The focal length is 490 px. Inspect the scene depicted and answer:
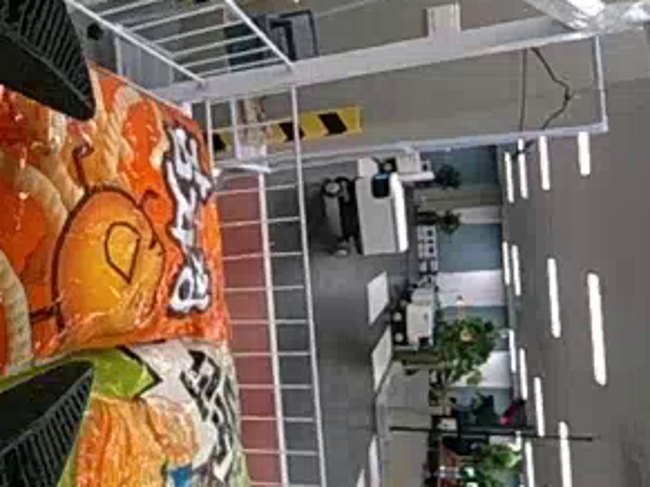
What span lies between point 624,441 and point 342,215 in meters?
3.661

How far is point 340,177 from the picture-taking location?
4893mm

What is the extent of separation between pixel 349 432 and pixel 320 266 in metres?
1.921

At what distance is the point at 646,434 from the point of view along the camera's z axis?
452.9cm

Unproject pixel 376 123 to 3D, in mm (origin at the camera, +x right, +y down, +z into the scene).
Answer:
(208, -496, 2025)

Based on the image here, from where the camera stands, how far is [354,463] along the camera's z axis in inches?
209.54

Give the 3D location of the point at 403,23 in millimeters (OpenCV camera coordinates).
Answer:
(310, -886, 1961)

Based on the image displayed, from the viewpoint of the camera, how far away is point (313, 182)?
15.220 feet

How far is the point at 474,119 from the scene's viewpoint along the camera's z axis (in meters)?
1.925

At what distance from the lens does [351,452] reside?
5.315 m

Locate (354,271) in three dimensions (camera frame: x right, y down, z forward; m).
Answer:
(0.352, 0.353, 6.207)

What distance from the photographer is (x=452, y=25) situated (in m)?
1.890

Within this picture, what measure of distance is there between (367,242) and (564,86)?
9.671 feet

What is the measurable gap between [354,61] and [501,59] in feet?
5.661

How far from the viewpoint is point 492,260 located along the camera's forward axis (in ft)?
40.029

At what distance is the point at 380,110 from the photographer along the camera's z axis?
2010 millimetres
